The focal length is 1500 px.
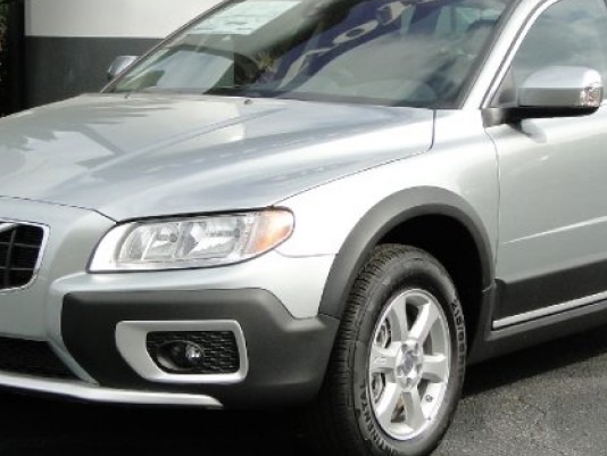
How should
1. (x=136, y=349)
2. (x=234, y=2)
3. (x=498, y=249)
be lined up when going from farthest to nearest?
(x=234, y=2) > (x=498, y=249) > (x=136, y=349)

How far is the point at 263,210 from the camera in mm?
4493

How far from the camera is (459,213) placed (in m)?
5.10

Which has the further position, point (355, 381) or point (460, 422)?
point (460, 422)

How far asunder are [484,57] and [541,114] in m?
0.32

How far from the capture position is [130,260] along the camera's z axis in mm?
4447

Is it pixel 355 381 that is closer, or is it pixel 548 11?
pixel 355 381

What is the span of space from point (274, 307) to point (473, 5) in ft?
6.19

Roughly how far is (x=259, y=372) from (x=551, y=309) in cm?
164

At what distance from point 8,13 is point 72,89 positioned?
0.88 metres

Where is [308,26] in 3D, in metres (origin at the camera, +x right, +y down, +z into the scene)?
(0.02, -0.80, 5.99)

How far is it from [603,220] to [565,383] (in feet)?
2.77

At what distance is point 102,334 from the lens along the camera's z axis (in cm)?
441

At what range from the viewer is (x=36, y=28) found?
10.9 metres

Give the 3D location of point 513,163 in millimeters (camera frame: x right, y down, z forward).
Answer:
(756, -234, 5398)

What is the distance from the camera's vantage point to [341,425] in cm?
469

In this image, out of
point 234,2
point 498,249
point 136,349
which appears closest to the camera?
point 136,349

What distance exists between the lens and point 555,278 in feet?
18.5

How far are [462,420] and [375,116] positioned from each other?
1267 millimetres

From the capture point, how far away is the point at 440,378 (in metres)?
5.06

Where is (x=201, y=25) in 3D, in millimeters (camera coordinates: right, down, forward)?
(-443, -882, 6536)

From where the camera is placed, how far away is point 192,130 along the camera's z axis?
16.7 feet
